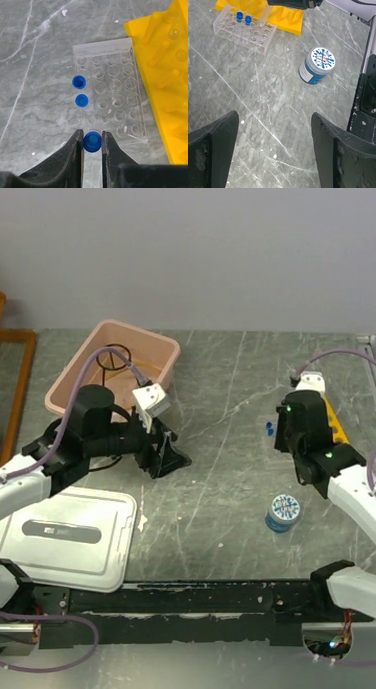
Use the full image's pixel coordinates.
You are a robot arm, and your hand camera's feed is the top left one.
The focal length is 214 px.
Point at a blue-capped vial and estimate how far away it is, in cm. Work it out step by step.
Location: (92, 139)
Opposite edges: (92, 131), (92, 152)
Size in the image = 152 − 131 = 21 px
True size ≈ 1.4 cm
Depth = focal length × true size ÷ size in the image = 214 × 1.4 ÷ 21 = 14.3 cm
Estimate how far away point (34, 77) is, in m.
0.298
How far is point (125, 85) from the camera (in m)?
0.294
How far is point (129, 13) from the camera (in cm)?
30.6
